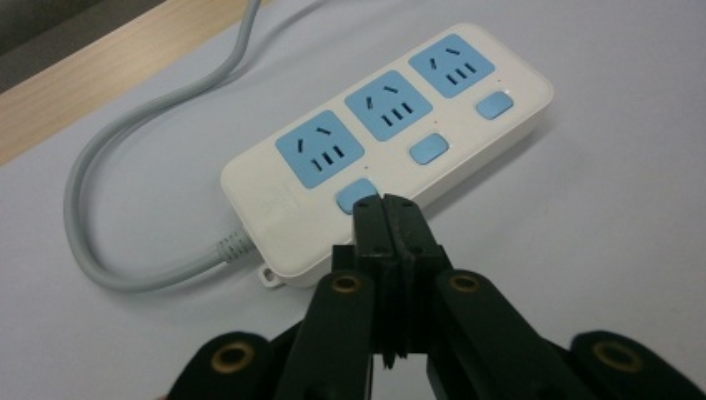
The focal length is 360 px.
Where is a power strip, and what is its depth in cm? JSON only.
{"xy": [392, 142], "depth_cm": 17.7}
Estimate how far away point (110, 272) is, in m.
0.195
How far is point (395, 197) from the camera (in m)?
0.130
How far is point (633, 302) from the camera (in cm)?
17.1
